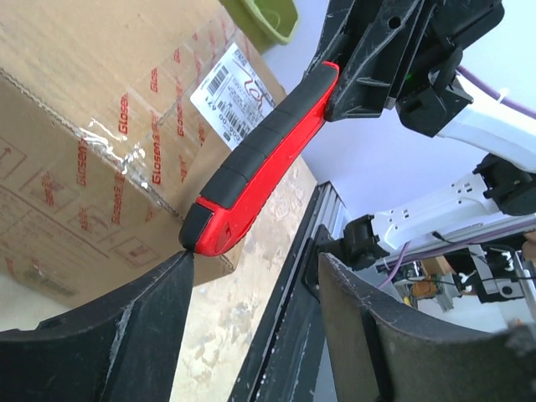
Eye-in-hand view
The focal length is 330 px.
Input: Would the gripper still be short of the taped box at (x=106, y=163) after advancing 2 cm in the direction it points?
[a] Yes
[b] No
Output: [a] Yes
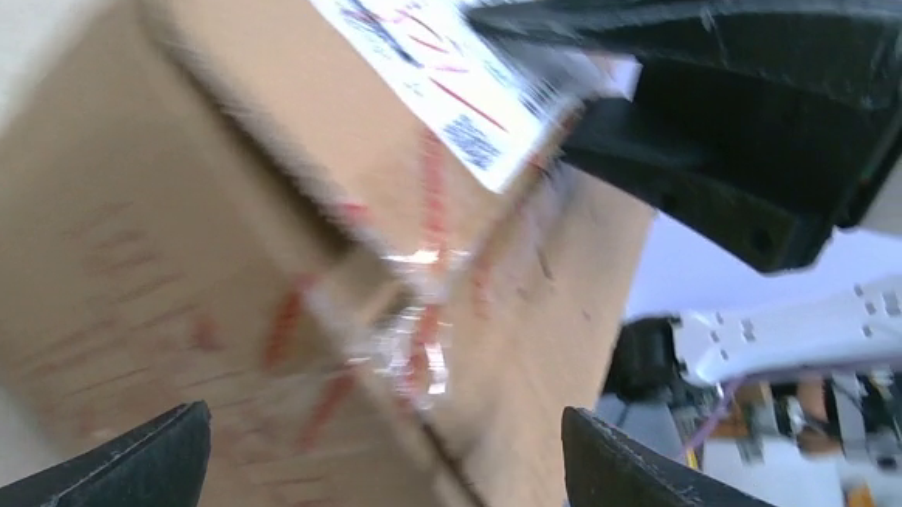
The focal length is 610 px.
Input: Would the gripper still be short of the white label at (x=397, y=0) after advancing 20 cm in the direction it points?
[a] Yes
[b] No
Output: [b] No
